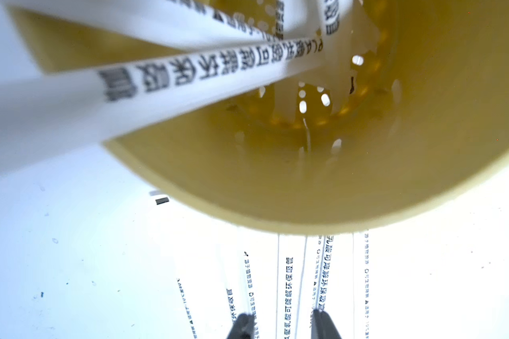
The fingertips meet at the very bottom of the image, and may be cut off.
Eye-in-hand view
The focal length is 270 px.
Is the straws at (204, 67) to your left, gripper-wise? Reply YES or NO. YES
